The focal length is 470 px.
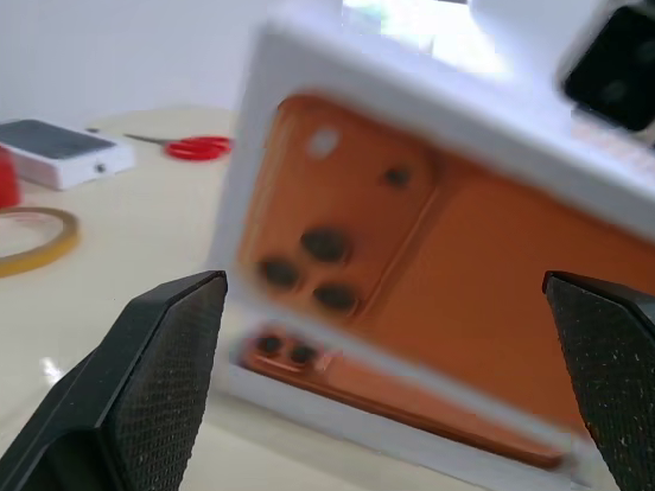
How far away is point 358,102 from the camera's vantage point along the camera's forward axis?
117mm

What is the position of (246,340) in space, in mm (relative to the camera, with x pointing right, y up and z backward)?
(-46, -55, -268)

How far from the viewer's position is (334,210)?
5.39 inches

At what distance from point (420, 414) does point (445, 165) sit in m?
0.132

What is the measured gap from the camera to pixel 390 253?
13.9cm

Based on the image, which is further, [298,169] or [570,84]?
[570,84]

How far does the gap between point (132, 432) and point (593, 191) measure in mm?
110

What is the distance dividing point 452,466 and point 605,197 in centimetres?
14.5

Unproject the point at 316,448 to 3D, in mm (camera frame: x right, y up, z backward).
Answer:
(-5, -93, -212)

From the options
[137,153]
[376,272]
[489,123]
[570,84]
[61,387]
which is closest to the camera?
[61,387]

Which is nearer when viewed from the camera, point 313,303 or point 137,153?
point 313,303

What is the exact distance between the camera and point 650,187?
109 mm

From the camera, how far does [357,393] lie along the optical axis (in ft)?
0.716

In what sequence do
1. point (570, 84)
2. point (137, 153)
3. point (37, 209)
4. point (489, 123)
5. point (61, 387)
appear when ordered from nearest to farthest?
point (61, 387) → point (489, 123) → point (570, 84) → point (37, 209) → point (137, 153)

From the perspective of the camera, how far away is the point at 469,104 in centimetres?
11.0

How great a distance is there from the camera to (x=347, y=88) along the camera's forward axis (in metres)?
0.116

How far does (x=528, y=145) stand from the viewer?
0.360 feet

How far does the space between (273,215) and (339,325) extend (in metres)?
0.046

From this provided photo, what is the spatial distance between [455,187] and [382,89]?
0.032 metres

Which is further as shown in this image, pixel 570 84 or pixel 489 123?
pixel 570 84

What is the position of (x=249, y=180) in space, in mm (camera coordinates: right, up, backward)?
(-23, 19, -139)

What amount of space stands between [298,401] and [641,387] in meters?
0.179

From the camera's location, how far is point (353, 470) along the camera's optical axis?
203 millimetres
